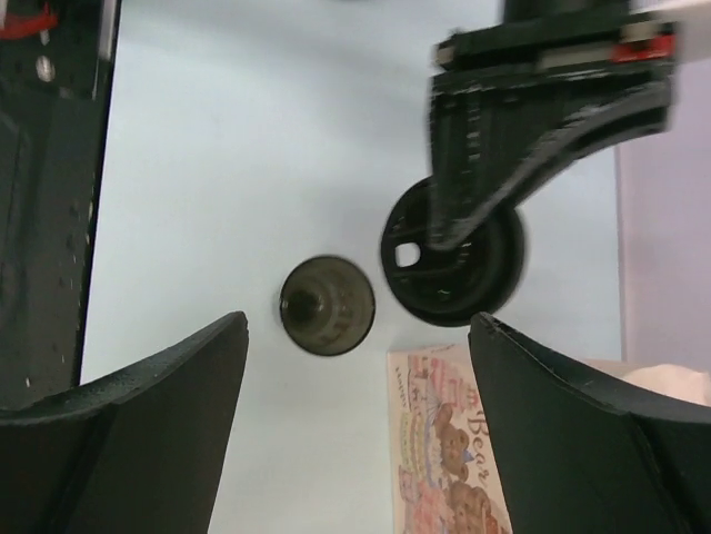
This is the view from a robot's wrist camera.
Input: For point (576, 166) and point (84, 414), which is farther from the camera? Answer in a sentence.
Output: It's point (576, 166).
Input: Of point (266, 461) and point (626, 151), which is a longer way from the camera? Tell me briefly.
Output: point (626, 151)
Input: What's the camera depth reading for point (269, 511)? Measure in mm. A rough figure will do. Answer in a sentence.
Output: Its depth is about 432 mm.
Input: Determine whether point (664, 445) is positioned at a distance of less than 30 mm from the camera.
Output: no
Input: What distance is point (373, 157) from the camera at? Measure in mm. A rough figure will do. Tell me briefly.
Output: Maybe 513 mm.
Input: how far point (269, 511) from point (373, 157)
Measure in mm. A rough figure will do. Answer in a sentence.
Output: The distance is about 397 mm.
